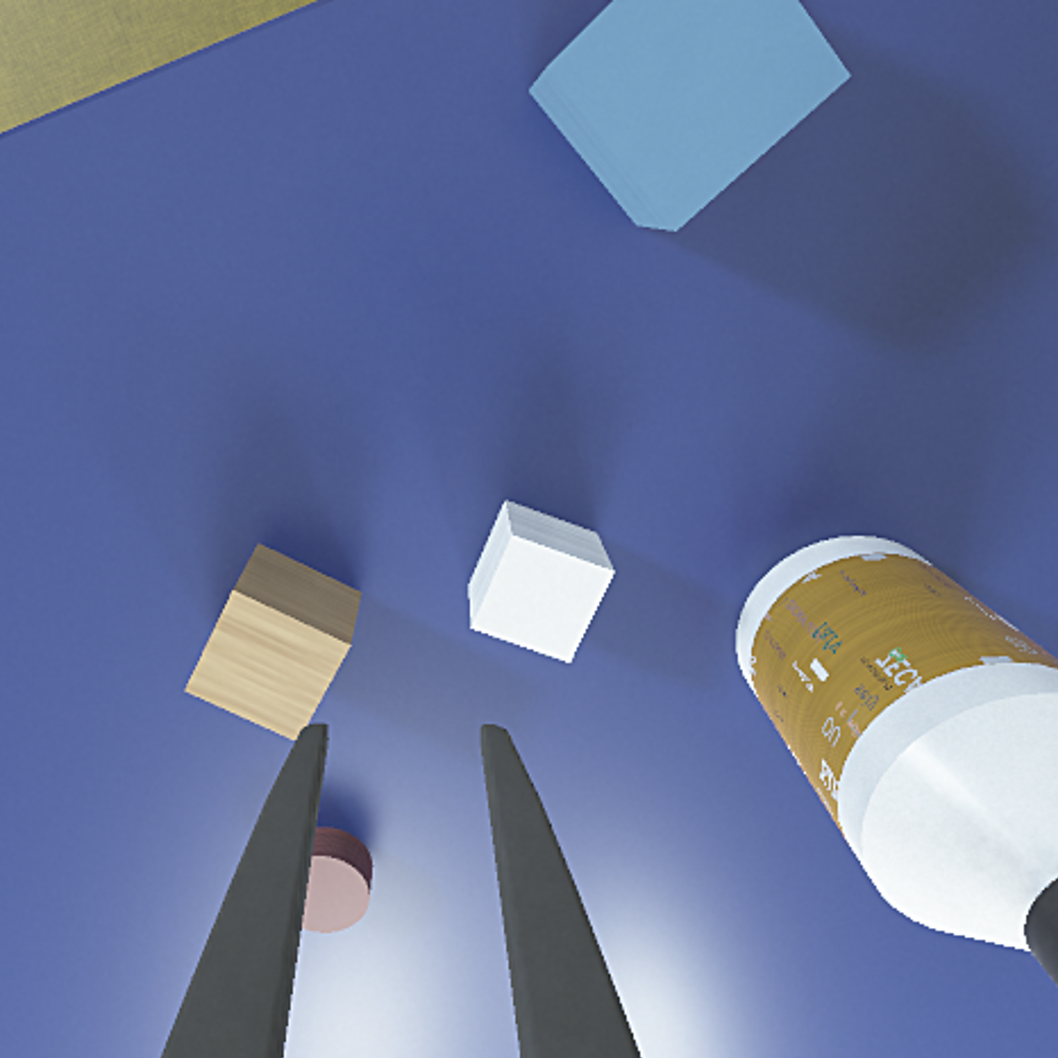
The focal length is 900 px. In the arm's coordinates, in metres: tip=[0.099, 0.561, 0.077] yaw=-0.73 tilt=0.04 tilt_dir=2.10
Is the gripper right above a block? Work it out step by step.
Block: pixel (278, 643)
Where the gripper would land: (426, 449)
Error right in the picture ≈ -0.043 m
Error up in the picture ≈ -0.051 m
Picture right, in the arm's axes = (cos(yaw), sin(yaw)) = (cos(-0.73), sin(-0.73)) = (0.745, -0.667)
Picture up, in the arm's axes = (-sin(yaw), cos(yaw)) = (0.667, 0.745)
Move = error right × picture right + error up × picture up = -0.043 × (0.745, -0.667) + (-0.051) × (0.667, 0.745) = (-0.066, -0.009) m
Goal = tip + move = (0.099, 0.561) + (-0.066, -0.009) = (0.033, 0.552) m
Distance to move = √((-0.066)² + (-0.009)²) = 0.067 m
Lined up (within 0.02 m)? 0.067 ≥ 0.02, so no
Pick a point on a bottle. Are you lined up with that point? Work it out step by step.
Bottle: pixel (952, 757)
Where the gripper would land: (426, 449)
Error right in the picture ≈ 0.118 m
Error up in the picture ≈ -0.041 m
Picture right, in the arm's axes = (cos(yaw), sin(yaw)) = (cos(-0.73), sin(-0.73)) = (0.745, -0.667)
Picture up, in the arm's axes = (-sin(yaw), cos(yaw)) = (0.667, 0.745)
Move = error right × picture right + error up × picture up = 0.118 × (0.745, -0.667) + (-0.041) × (0.667, 0.745) = (0.061, -0.109) m
Goal = tip + move = (0.099, 0.561) + (0.061, -0.109) = (0.160, 0.452) m
Distance to move = √(0.061² + (-0.109)²) = 0.125 m
Lined up (within 0.02 m)? 0.125 ≥ 0.02, so no
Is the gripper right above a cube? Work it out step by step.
Cube: pixel (539, 582)
Where the gripper would land: (426, 449)
Error right in the picture ≈ 0.034 m
Error up in the picture ≈ -0.031 m
Picture right, in the arm's axes = (cos(yaw), sin(yaw)) = (cos(-0.73), sin(-0.73)) = (0.745, -0.667)
Picture up, in the arm's axes = (-sin(yaw), cos(yaw)) = (0.667, 0.745)
Move = error right × picture right + error up × picture up = 0.034 × (0.745, -0.667) + (-0.031) × (0.667, 0.745) = (0.005, -0.046) m
Goal = tip + move = (0.099, 0.561) + (0.005, -0.046) = (0.104, 0.515) m
Distance to move = √(0.005² + (-0.046)²) = 0.046 m
Lined up (within 0.02 m)? 0.046 ≥ 0.02, so no
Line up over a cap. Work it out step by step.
Cap: pixel (337, 882)
Where the gripper would land: (426, 449)
Error right in the picture ≈ -0.030 m
Error up in the picture ≈ -0.160 m
Picture right, in the arm's axes = (cos(yaw), sin(yaw)) = (cos(-0.73), sin(-0.73)) = (0.745, -0.667)
Picture up, in the arm's axes = (-sin(yaw), cos(yaw)) = (0.667, 0.745)
Move = error right × picture right + error up × picture up = -0.030 × (0.745, -0.667) + (-0.160) × (0.667, 0.745) = (-0.129, -0.099) m
Goal = tip + move = (0.099, 0.561) + (-0.129, -0.099) = (-0.030, 0.462) m
Distance to move = √((-0.129)² + (-0.099)²) = 0.163 m
Lined up already (within 0.02 m)? 0.163 ≥ 0.02, so no
